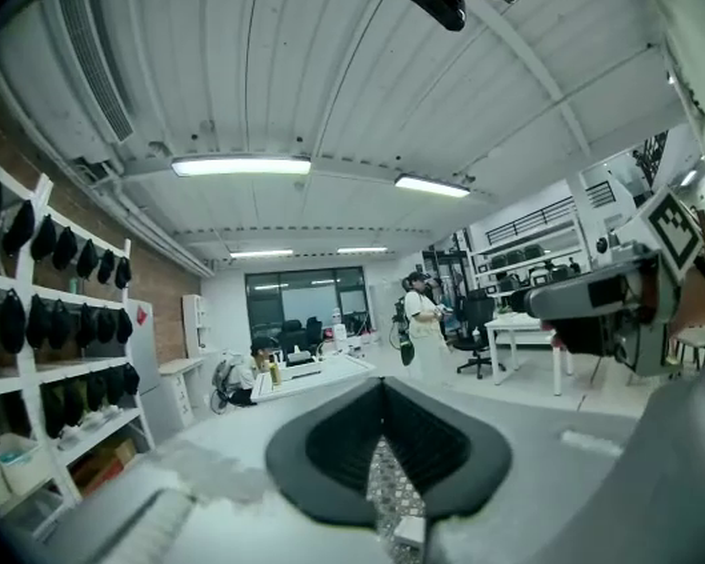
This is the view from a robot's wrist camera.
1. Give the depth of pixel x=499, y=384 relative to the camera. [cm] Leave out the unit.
183
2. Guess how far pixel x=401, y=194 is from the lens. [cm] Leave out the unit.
293
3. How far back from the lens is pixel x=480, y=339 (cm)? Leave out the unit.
231
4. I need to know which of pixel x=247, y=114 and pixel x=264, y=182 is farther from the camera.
pixel x=264, y=182
